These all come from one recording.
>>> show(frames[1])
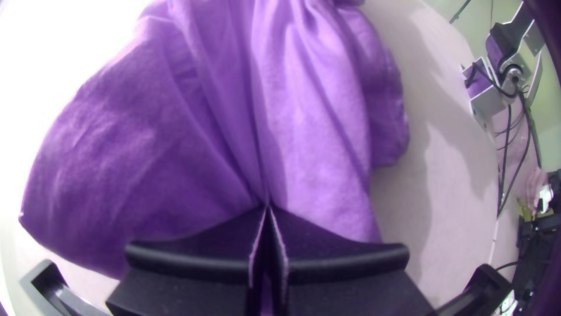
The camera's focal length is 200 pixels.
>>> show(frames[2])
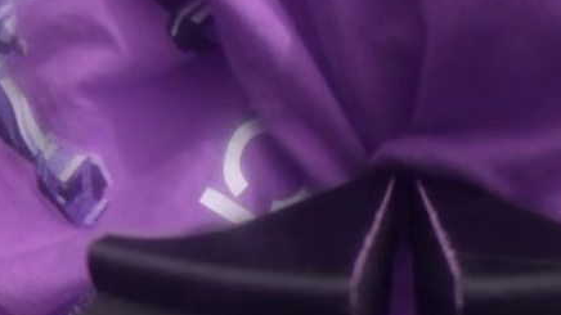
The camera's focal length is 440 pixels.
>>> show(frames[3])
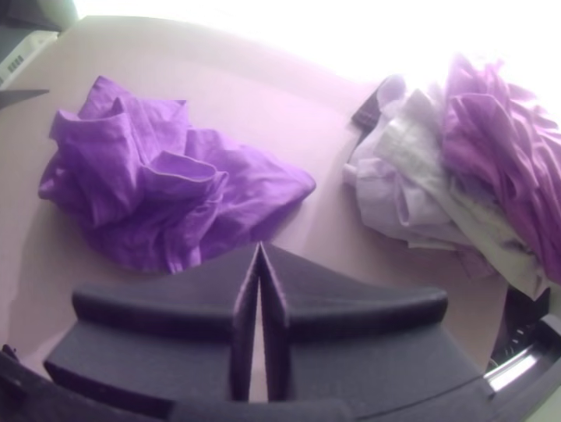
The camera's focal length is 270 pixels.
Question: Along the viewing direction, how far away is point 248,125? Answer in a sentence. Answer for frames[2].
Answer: Point 248,125 sits about 11.8 centimeters away.

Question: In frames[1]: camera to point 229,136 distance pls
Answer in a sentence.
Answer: It's roughly 9.4 centimeters from the lens.

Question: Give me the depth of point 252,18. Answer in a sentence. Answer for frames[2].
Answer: Point 252,18 sits about 10.4 centimeters away.

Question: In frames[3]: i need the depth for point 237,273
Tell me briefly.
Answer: Looks like 6.8 centimeters.

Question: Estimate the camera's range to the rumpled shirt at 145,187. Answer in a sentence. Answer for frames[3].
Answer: It's 23.4 centimeters away.

